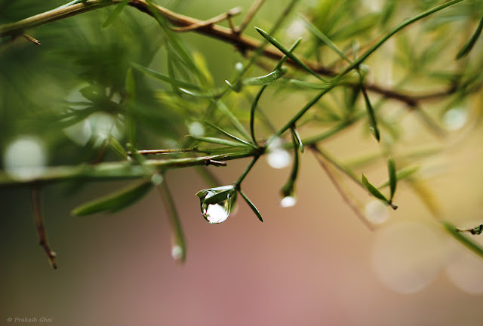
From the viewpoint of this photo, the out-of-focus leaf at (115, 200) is 5.7 centimeters away.
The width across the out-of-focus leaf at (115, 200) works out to 0.2 centimeters.
